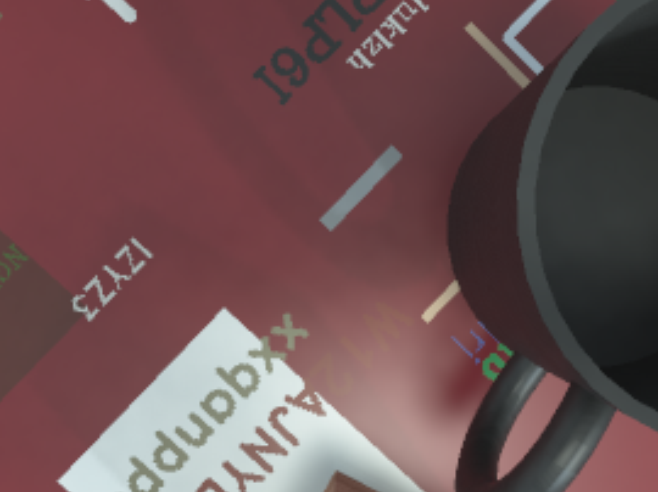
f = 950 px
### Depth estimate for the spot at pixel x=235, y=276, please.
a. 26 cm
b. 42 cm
a

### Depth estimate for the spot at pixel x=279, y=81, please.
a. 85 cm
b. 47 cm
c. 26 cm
c

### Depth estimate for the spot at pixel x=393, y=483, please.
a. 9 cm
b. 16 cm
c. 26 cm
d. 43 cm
c

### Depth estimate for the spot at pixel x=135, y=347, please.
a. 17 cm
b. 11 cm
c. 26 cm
c

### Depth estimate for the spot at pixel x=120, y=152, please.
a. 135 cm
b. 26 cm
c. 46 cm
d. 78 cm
b

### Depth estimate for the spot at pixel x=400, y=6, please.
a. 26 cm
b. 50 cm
a

